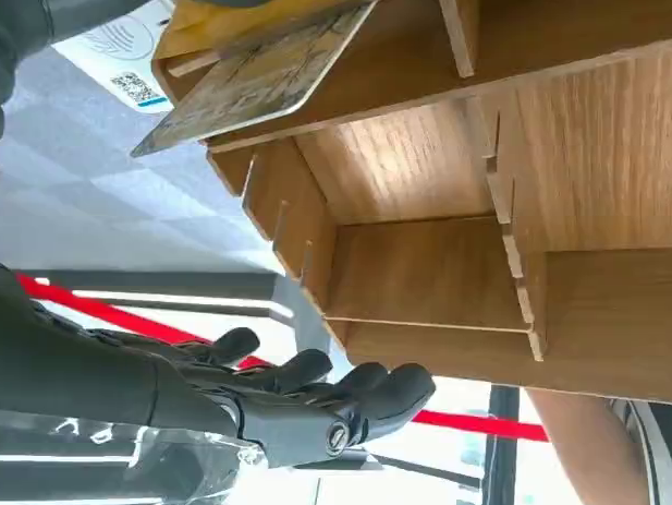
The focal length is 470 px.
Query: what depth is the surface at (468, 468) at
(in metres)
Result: I'd estimate 3.640 m.
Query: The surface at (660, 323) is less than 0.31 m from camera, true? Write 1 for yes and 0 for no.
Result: 1
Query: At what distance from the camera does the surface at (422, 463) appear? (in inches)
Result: 147.3 in.
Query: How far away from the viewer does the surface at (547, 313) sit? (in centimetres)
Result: 21.0 cm.
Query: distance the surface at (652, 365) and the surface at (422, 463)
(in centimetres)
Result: 394.6 cm
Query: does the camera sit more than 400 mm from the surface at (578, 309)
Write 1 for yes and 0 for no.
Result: 0
